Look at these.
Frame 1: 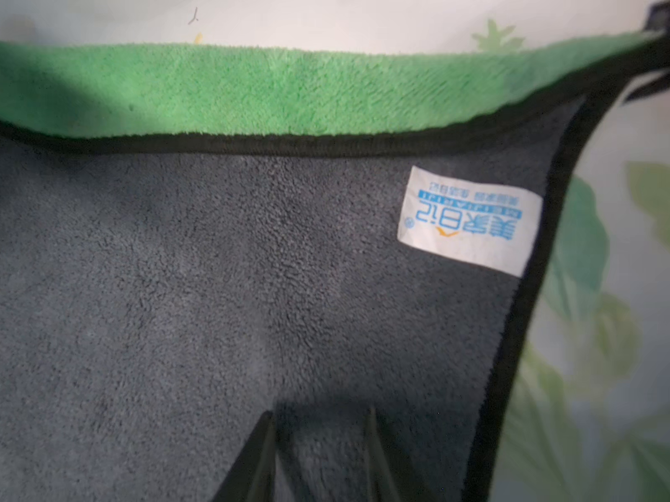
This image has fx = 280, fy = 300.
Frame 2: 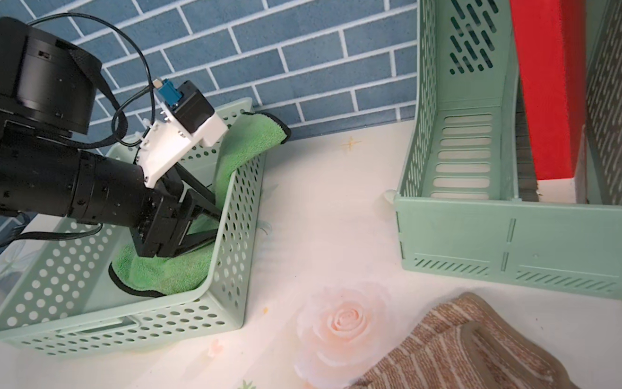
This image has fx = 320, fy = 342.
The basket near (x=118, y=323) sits 11.1 inches from the camera.
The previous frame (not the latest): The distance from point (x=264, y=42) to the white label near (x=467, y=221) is 4.6 inches.
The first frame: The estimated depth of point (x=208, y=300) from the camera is 4.1 inches.
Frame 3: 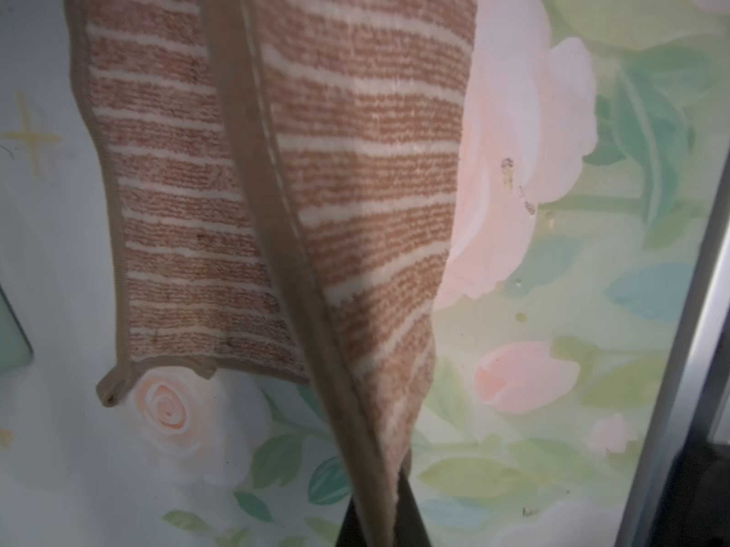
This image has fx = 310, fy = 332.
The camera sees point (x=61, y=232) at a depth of 6.4 inches.
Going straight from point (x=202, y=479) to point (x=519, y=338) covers 7.6 inches.
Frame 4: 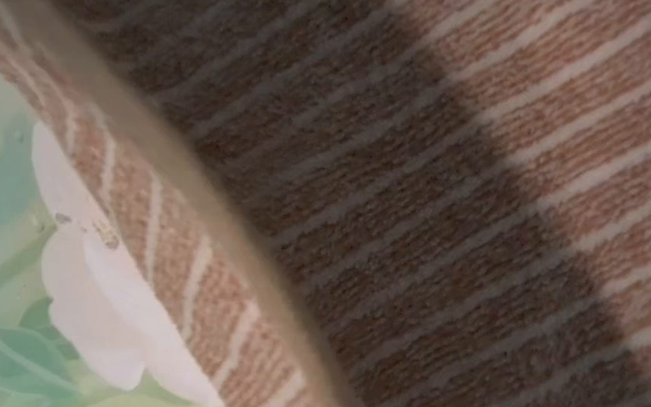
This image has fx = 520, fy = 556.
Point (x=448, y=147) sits 5.1 inches from the camera.
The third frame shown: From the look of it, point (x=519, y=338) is 5.0 inches from the camera.
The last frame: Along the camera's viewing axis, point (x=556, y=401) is 4.6 inches out.
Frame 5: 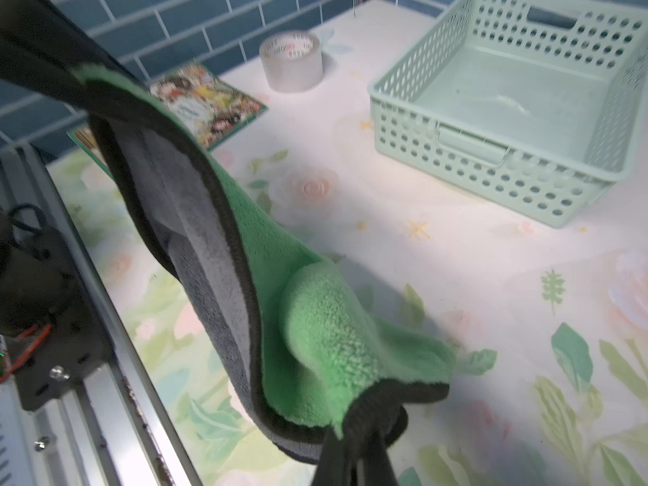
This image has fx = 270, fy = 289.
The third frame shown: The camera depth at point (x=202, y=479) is 7.3 inches.
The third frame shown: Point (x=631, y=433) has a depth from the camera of 5.0 inches.
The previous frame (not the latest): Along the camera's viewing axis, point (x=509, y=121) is 4.9 inches out.
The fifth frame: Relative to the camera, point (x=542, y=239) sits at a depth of 10.9 inches.
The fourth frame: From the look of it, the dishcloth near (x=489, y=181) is 4.9 inches from the camera.
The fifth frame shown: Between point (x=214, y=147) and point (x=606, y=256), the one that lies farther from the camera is point (x=214, y=147).
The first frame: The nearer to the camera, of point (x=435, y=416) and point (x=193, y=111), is point (x=435, y=416).
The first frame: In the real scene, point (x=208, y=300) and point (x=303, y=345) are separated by 1.6 inches, point to point.
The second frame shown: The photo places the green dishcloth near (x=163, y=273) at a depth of 14.9 inches.
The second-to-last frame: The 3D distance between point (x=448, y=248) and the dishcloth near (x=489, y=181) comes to 0.7 inches.
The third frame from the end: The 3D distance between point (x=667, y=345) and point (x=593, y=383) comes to 1.2 inches.
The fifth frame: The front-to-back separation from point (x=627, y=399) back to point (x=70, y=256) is 5.5 inches.
